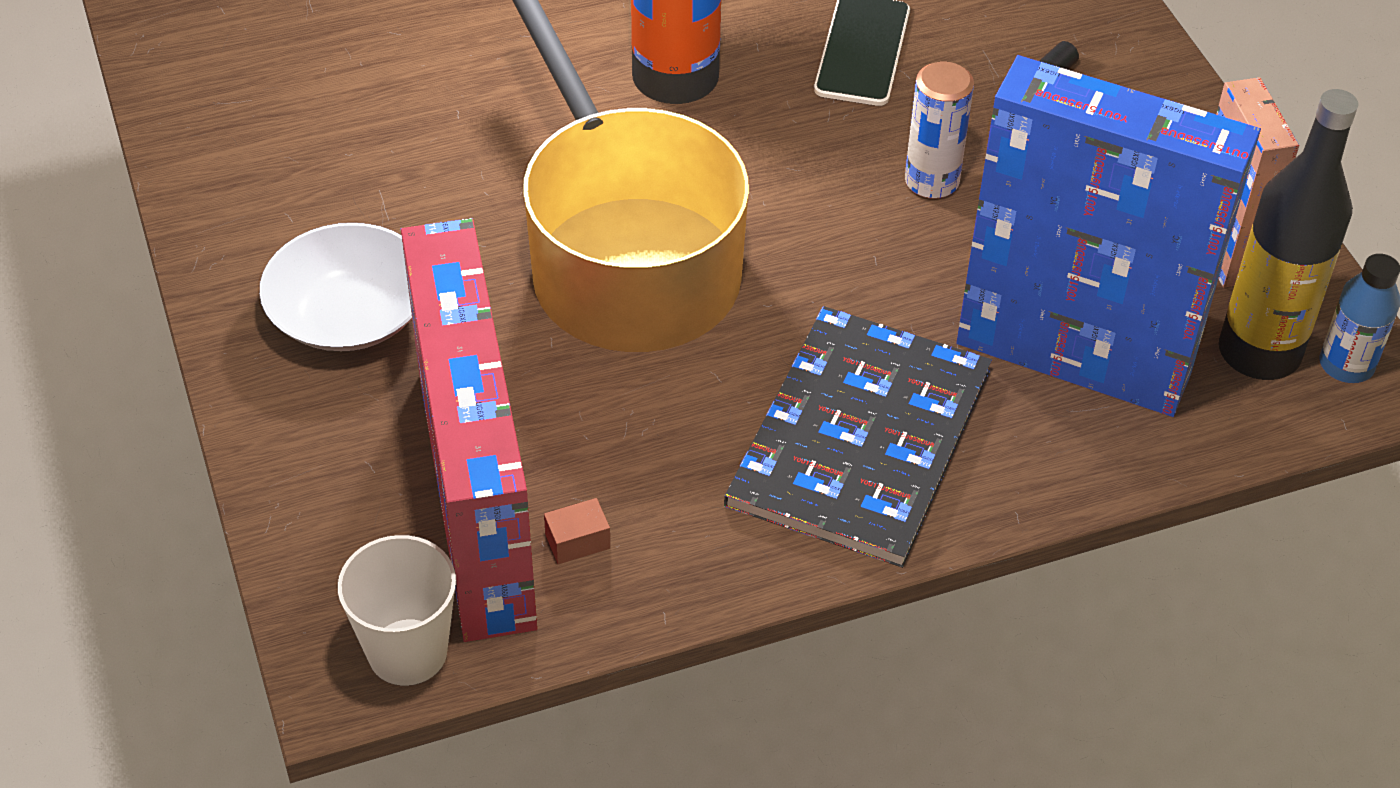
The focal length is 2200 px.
i need the depth for the book located at 859,436
A. 1.16 metres B. 1.90 metres
=> B
the cup located at 400,599 or the can located at 938,129 nearer to camera
A. the can B. the cup
=> B
Work out which of point 1205,198 and point 730,199 is closer to the camera.
A. point 1205,198 B. point 730,199
=> A
What depth would a depth sensor at the camera report for the bowl located at 338,287?
A. 0.74 metres B. 3.34 metres C. 1.23 metres D. 2.02 metres
=> D
What's the camera's distance to point 277,235?
A. 1.32 metres B. 3.24 metres C. 2.07 metres D. 0.84 metres
=> C
